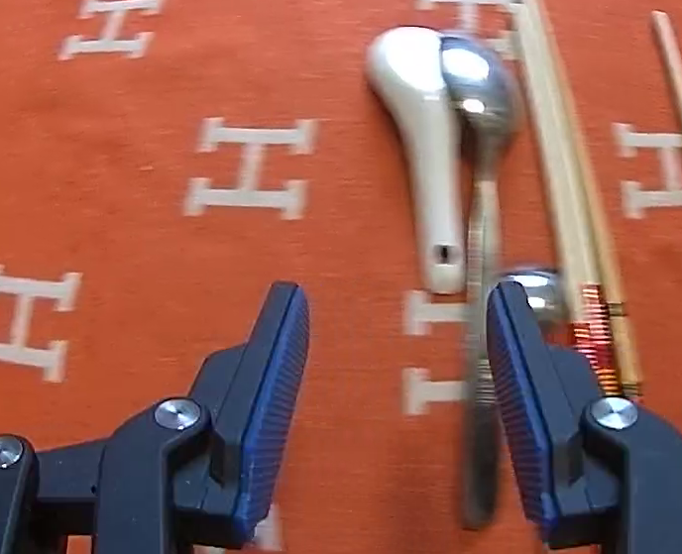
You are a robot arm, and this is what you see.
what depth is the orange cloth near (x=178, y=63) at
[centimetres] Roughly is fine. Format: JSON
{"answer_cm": 26}
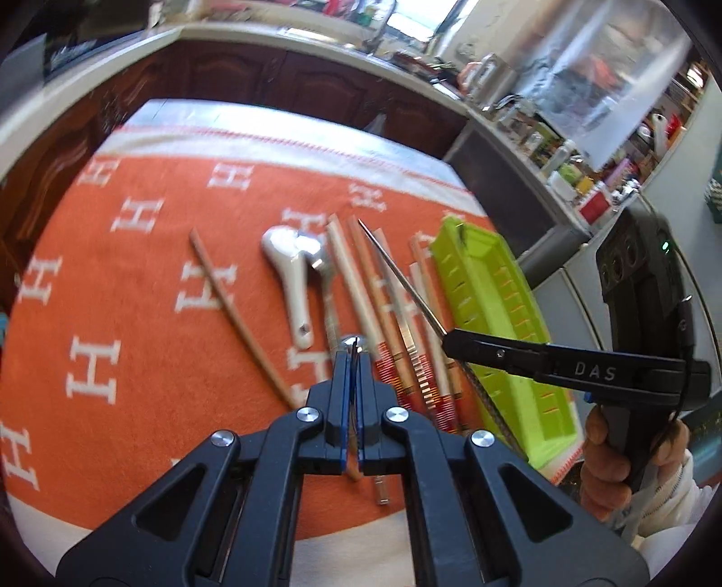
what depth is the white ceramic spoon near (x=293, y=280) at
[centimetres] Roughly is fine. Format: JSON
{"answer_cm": 22}
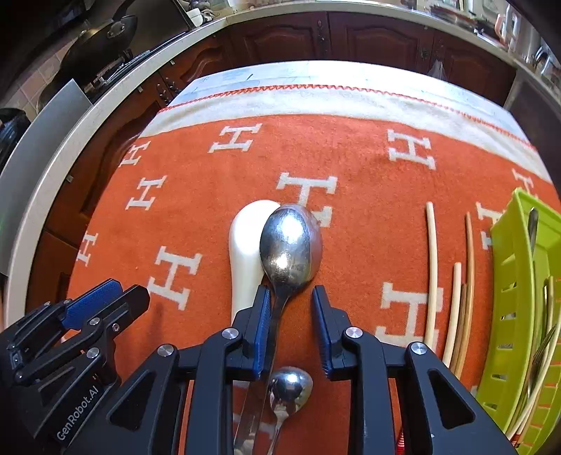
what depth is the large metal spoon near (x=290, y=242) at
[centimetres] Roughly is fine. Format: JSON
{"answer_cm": 12}
